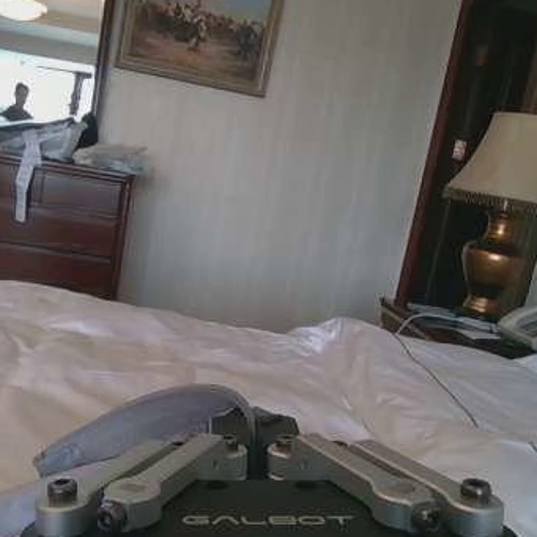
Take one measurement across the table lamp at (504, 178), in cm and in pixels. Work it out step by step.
Physical size: about 59.4 cm
Edge pixels: (499, 112), (514, 280)
Apparent size = sqrt((514 - 499)^2 + (280 - 112)^2) = 169 px
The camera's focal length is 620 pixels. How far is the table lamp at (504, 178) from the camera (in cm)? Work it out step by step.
Distance = focal length * physical size / apparent size = 620 * 59.4 / 169 = 217.9 cm
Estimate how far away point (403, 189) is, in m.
3.510
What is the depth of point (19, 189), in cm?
278.6
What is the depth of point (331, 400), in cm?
106.8
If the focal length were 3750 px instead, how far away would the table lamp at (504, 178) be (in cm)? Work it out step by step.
Distance = focal length * physical size / apparent size = 3750 * 59.4 / 169 = 1318.0 cm
